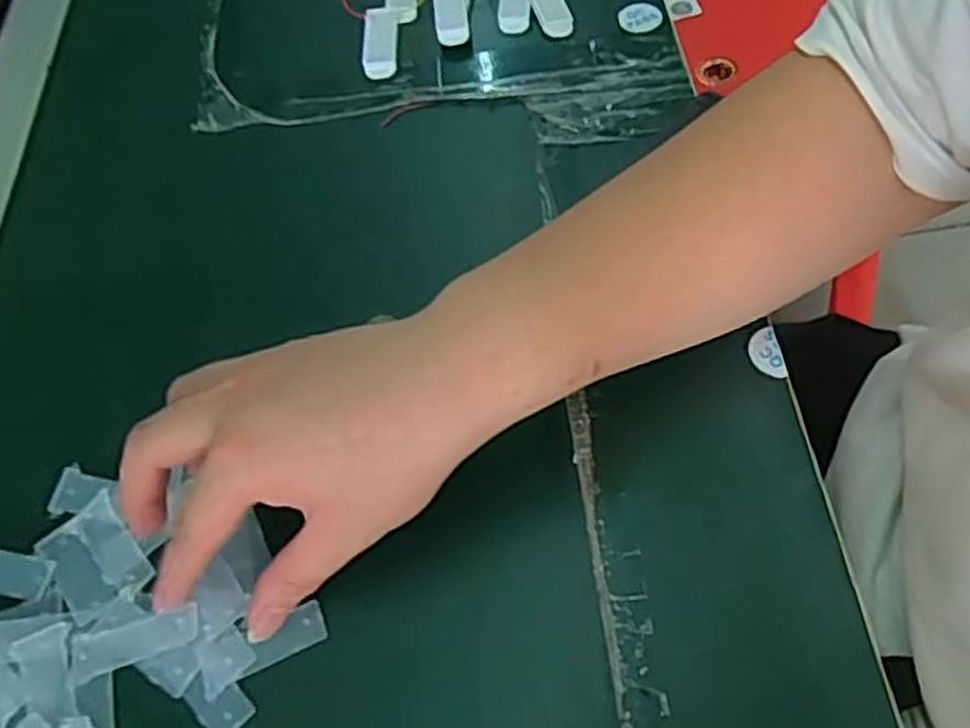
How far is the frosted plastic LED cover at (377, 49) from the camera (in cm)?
52.3
